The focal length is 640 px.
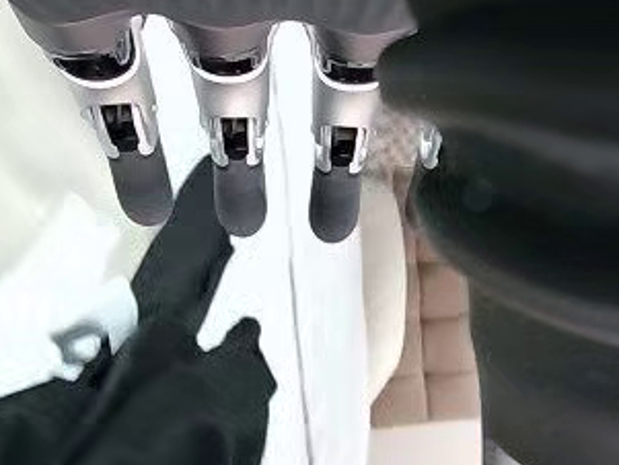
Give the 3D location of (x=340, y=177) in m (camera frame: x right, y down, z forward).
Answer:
(0.008, -0.013, 0.165)

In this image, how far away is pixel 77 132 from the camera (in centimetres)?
38.7

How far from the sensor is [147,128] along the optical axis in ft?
0.489

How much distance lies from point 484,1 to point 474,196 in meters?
0.016

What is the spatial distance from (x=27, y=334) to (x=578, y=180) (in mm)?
319

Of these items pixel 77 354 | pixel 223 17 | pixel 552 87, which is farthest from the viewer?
pixel 77 354

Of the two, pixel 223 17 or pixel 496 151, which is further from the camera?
pixel 223 17

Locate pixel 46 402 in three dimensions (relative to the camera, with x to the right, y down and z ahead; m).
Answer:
(-0.120, 0.077, 0.277)

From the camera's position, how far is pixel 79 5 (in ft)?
0.275

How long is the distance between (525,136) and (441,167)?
0.044ft

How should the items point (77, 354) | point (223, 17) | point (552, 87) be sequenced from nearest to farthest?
point (552, 87) → point (223, 17) → point (77, 354)

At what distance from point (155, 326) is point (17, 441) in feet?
0.515

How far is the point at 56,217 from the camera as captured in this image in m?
0.356

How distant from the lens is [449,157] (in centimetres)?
6.4

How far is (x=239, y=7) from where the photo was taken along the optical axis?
8.1cm

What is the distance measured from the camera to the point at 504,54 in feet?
0.173

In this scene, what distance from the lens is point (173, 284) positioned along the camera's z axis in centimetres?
48.3

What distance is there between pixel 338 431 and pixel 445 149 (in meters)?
0.986

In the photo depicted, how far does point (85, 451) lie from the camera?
0.871ft

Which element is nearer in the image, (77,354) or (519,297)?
(519,297)

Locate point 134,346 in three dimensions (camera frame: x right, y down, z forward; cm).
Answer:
(-10.4, 6.8, 37.1)

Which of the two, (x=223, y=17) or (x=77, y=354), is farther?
(x=77, y=354)
